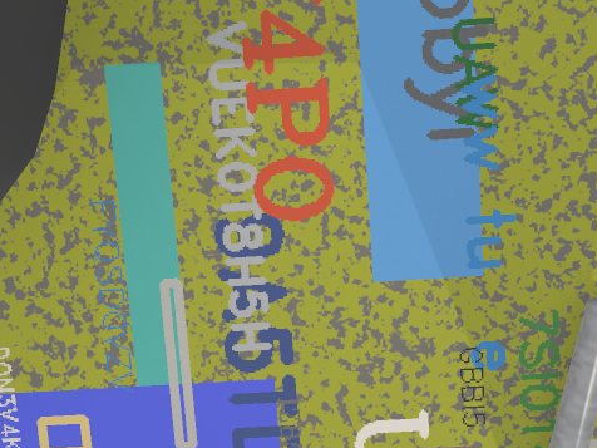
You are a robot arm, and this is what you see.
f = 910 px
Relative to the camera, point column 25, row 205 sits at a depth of 147 mm.
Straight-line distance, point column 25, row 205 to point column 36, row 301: 16 mm.
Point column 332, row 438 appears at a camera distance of 149 mm.
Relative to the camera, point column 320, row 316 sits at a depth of 146 mm.
